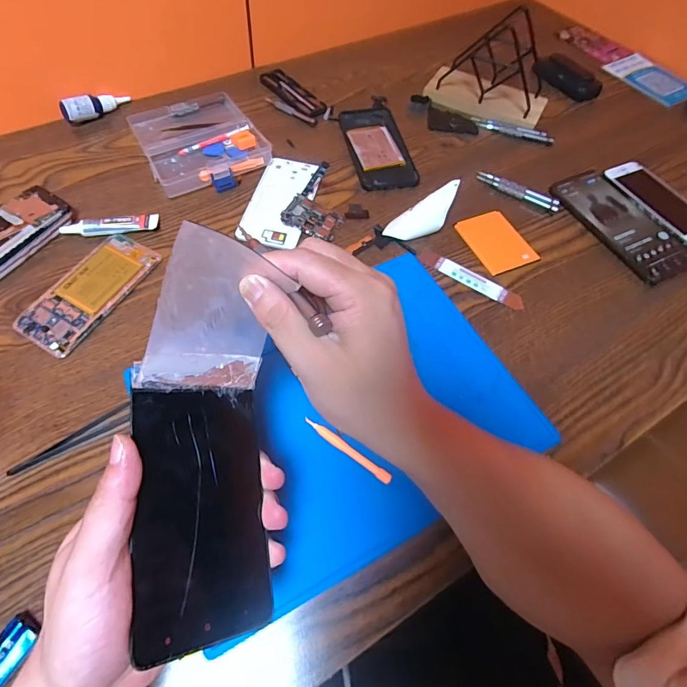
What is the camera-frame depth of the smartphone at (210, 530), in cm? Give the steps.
Edges: (194, 389), (194, 653)
True size across the line of sight ~ 15.0 cm
Size in pixels = 653 - 389 = 264 px
Focal length ~ 410 px
Distance from the camera = focal length * true size / size in pixels = 410 * 15.0 / 264 = 23.3 cm
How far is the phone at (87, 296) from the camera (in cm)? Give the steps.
Edges: (35, 345), (138, 242)
True size across the line of sight ~ 15.1 cm
Size in pixels = sqrt((138 - 35)**2 + (345 - 242)**2) = 146 px
Distance from the camera = focal length * true size / size in pixels = 410 * 15.1 / 146 = 42.4 cm
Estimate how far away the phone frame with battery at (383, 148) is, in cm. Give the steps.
Edges: (365, 108), (394, 189)
True size across the line of sight ~ 11.8 cm
Size in pixels = sqrt((394 - 365)**2 + (189 - 108)**2) = 86 px
Distance from the camera = focal length * true size / size in pixels = 410 * 11.8 / 86 = 56.3 cm
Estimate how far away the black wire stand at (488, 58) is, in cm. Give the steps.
Edges: (523, 3), (523, 124)
True size across the line of sight ~ 17.2 cm
Size in pixels = 124 - 3 = 121 px
Distance from the camera = focal length * true size / size in pixels = 410 * 17.2 / 121 = 58.3 cm
